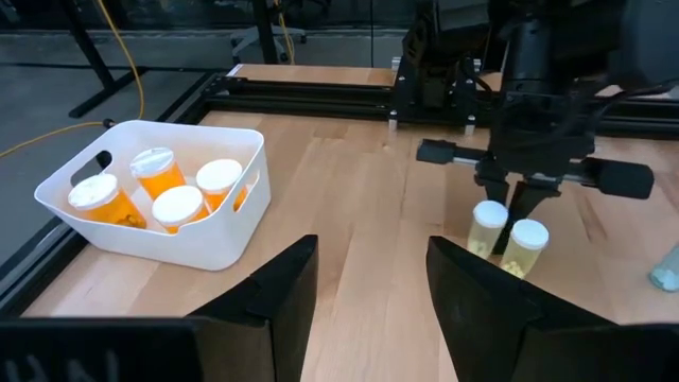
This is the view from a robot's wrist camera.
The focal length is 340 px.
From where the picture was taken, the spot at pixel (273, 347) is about 62 mm away.
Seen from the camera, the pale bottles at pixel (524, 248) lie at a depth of 281 mm.
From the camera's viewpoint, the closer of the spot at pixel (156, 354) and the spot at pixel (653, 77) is the spot at pixel (156, 354).
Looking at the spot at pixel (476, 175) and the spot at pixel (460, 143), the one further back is the spot at pixel (460, 143).
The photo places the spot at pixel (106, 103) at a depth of 2511 mm.
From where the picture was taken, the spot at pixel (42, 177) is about 1887 mm away.
